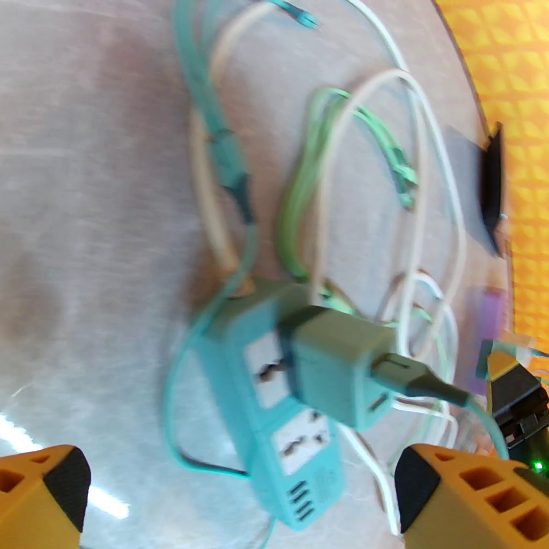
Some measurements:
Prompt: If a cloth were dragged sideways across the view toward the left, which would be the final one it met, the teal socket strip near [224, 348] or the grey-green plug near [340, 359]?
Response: the teal socket strip

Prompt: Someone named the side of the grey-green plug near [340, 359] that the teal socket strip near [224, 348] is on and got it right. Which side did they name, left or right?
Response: left

